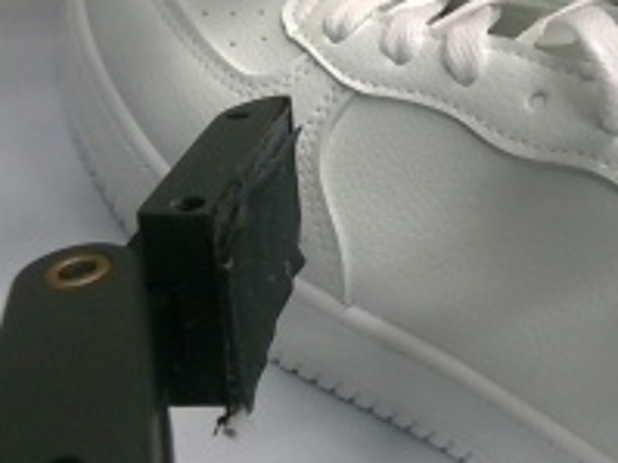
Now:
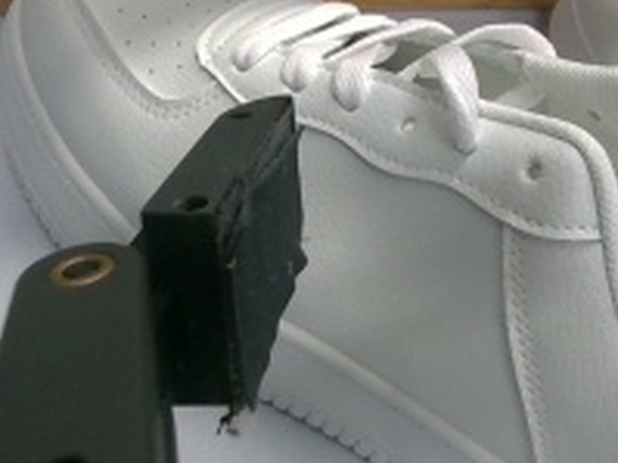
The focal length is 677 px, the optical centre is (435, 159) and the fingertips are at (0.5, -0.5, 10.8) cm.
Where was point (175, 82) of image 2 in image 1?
[260, 56]
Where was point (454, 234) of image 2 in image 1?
[590, 220]
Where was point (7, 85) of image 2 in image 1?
[73, 63]
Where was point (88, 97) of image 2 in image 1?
[163, 75]
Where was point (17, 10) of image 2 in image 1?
out of view
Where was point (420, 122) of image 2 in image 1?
[552, 97]
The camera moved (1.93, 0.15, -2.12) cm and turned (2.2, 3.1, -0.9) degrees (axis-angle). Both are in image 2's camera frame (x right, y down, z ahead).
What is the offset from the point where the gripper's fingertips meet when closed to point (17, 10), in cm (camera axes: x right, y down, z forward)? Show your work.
Same point in image 1: out of view, so can't triangulate
Estimated depth ≈ 18.5 cm
Right of the camera ≈ -11.6 cm
Down from the camera ≈ -4.1 cm
From the fingertips = (right, down, depth) − fingertips = (-11.6, -4.1, 18.5) − (0.5, -0.5, 10.8) = (-12.1, -3.6, 7.7) cm
Between the fingers? no
